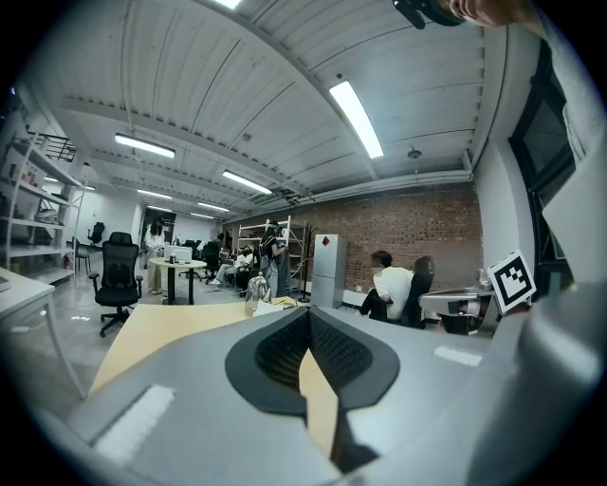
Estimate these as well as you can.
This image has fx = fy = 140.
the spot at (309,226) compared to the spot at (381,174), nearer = The spot at (381,174)
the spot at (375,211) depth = 2.78 meters
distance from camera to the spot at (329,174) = 2.94 meters
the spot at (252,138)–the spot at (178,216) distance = 4.70 meters
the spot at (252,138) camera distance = 1.95 meters
